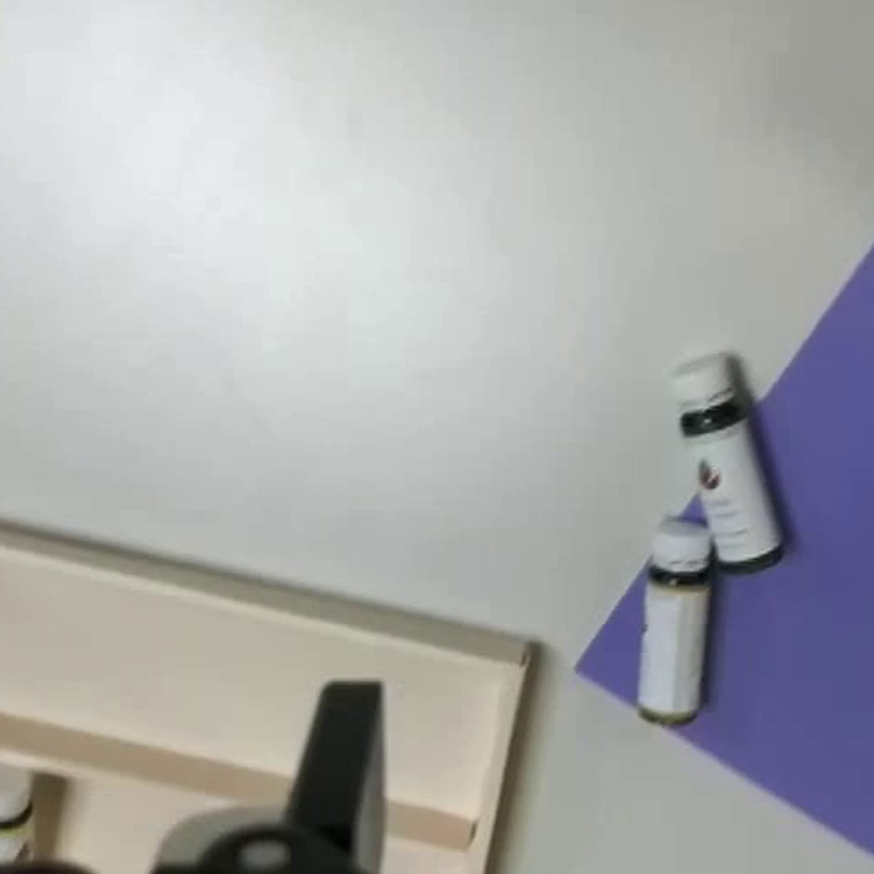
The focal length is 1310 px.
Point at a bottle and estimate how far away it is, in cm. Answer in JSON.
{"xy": [732, 486], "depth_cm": 47.2}
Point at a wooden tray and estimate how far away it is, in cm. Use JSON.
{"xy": [90, 664], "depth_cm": 55.7}
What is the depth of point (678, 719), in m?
0.51
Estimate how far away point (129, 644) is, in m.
0.55
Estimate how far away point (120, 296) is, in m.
0.50
